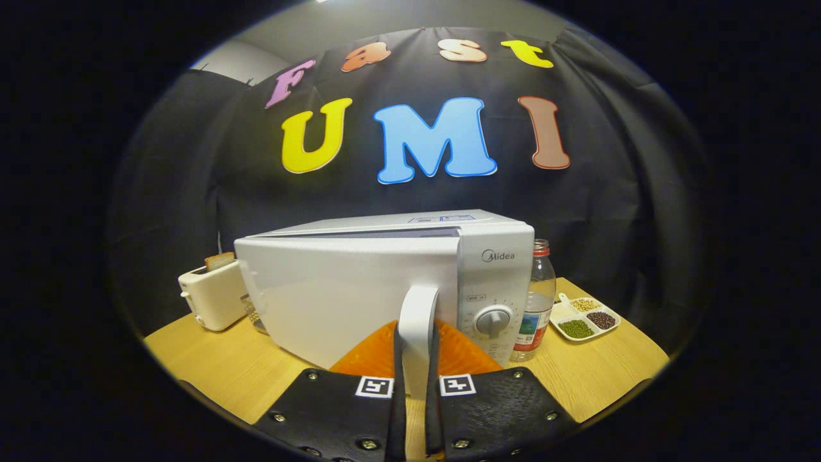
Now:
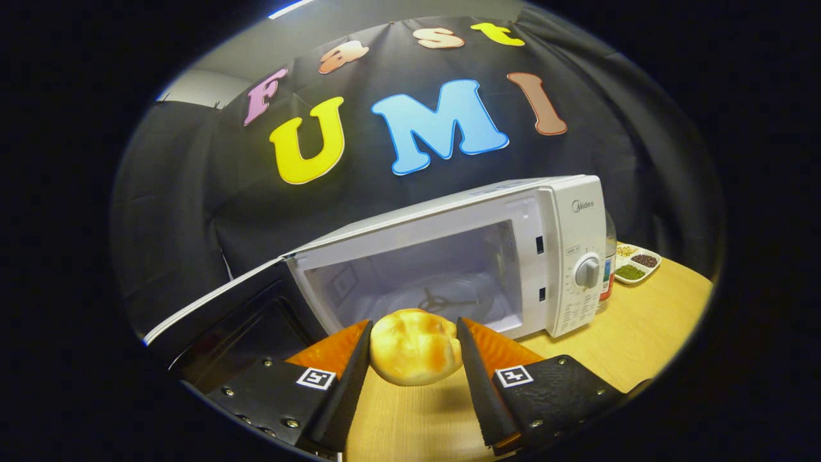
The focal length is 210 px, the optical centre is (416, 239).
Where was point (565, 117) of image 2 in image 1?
[571, 151]
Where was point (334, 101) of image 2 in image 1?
[344, 102]
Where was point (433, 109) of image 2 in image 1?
[430, 124]
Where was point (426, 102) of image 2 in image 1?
[425, 116]
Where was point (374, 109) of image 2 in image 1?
[376, 115]
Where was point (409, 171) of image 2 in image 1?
[392, 182]
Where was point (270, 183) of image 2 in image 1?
[272, 166]
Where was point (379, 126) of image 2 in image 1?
[377, 133]
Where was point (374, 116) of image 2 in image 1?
[375, 122]
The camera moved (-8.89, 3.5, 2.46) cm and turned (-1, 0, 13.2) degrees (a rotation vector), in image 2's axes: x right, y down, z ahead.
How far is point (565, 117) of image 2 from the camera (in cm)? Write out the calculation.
Same point in image 1: (571, 151)
Lens distortion: too large to triangulate
Depth: about 43.6 cm
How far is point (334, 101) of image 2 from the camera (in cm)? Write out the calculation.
Same point in image 1: (344, 102)
Lens distortion: too large to triangulate
Depth: about 49.4 cm
